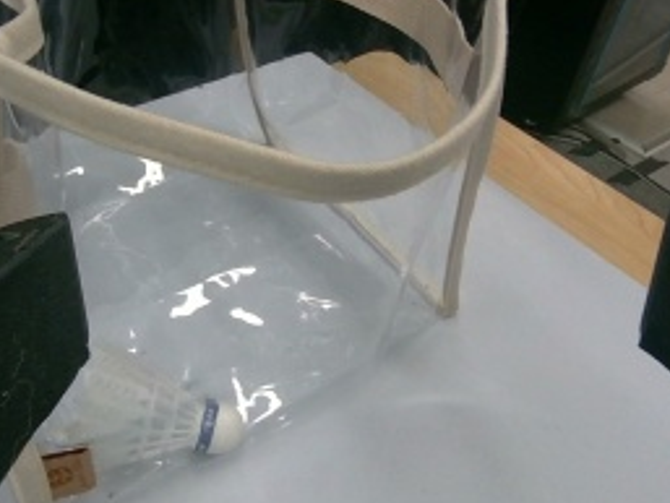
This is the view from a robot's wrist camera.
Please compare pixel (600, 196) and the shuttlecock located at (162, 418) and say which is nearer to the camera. the shuttlecock located at (162, 418)
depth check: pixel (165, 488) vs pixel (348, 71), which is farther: pixel (348, 71)
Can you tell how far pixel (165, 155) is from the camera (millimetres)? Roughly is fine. roughly 121 mm
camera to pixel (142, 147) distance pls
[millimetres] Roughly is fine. roughly 122 mm
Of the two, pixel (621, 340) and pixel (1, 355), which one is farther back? pixel (621, 340)
